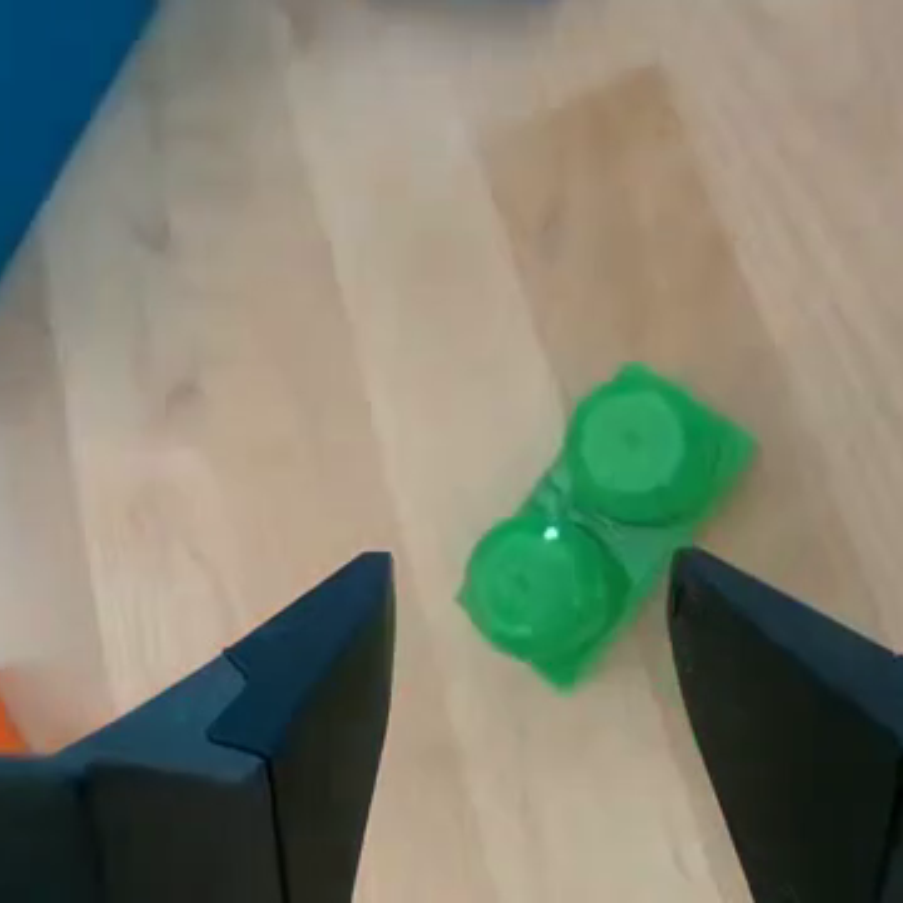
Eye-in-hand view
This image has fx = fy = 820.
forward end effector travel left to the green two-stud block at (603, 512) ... 5 cm
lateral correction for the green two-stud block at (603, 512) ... right 2 cm
